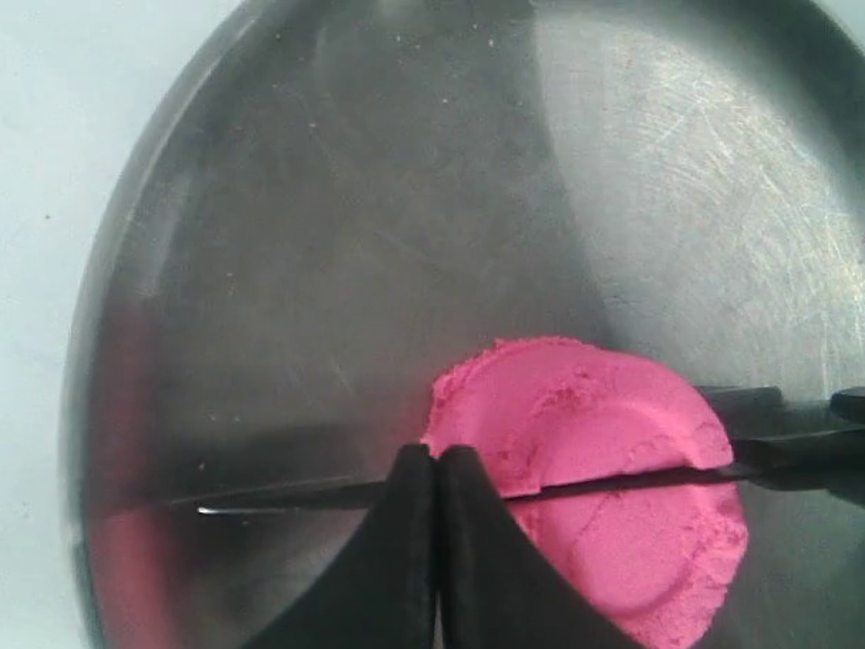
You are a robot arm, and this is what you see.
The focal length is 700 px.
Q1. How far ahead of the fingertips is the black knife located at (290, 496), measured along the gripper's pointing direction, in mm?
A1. 20 millimetres

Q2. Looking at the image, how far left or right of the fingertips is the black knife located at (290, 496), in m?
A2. left 0.030 metres

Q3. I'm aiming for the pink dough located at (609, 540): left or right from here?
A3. right

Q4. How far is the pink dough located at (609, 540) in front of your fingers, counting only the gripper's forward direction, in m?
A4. 0.012 metres

